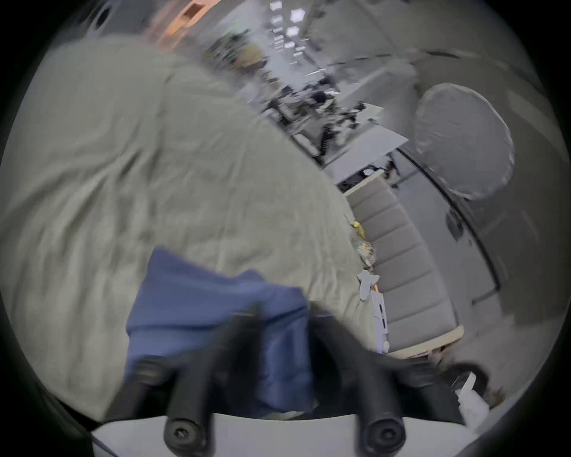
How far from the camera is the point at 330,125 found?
2282mm

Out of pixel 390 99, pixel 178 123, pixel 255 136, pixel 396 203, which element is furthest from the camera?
pixel 390 99

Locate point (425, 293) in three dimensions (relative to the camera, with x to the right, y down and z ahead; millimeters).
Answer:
(673, 311, 594)

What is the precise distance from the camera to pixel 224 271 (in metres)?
0.209

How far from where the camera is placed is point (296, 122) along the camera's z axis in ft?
11.720

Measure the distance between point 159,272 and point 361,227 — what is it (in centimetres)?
102.5

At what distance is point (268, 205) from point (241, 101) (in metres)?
0.697

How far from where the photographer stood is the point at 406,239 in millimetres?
786

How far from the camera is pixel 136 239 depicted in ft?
0.439

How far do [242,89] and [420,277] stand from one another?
469.5cm

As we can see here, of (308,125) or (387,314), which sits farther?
(308,125)

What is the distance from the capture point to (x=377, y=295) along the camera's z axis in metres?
0.707

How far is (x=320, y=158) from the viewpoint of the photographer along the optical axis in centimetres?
262.2

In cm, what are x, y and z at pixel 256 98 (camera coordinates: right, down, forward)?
(-74.5, -334.4, 347.4)

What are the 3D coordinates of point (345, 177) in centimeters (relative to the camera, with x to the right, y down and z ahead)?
(104.2, -90.5, 277.8)

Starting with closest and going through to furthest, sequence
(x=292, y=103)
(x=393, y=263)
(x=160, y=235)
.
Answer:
(x=160, y=235), (x=393, y=263), (x=292, y=103)

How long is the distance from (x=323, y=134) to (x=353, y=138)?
55.45 inches

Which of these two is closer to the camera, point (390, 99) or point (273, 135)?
point (273, 135)

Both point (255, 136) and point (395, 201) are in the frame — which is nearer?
point (255, 136)

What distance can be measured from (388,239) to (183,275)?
100.6 centimetres

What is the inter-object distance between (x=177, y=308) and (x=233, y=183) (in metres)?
0.248

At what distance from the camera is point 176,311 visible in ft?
0.415

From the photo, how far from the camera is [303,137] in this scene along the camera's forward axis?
8.549 feet
